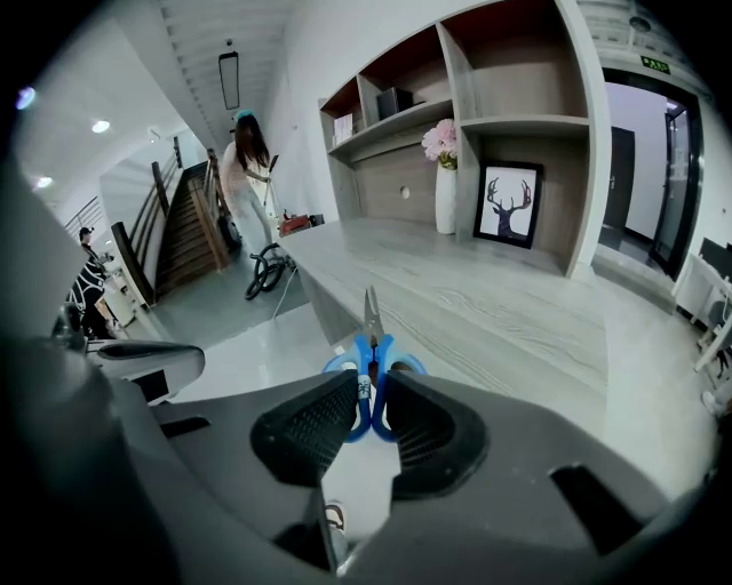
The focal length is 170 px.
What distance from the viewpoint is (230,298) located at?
1263 mm

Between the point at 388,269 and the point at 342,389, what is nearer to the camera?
the point at 342,389

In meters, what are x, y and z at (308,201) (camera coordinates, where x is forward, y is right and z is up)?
(1.701, -0.692, 0.940)

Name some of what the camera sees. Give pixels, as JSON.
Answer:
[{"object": "scissors", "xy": [373, 343]}]

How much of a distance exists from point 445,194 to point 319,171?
1.206 metres

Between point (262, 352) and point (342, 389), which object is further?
point (262, 352)

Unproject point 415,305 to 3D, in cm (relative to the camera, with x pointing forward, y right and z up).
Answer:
(22.6, 5.9, -2.4)

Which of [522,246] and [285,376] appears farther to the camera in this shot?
[285,376]

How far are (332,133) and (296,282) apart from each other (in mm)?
1054

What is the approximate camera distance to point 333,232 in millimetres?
643

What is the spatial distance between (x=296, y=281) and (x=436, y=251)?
1.233 m

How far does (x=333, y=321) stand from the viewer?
1.017 m

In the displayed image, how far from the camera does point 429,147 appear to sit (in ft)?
1.129

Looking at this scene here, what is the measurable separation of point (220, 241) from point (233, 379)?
2.224 m

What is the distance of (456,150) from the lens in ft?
1.026

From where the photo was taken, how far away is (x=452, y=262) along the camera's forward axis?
31.8 centimetres

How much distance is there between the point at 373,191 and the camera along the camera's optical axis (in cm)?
73.3

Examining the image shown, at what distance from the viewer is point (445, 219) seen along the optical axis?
445 millimetres
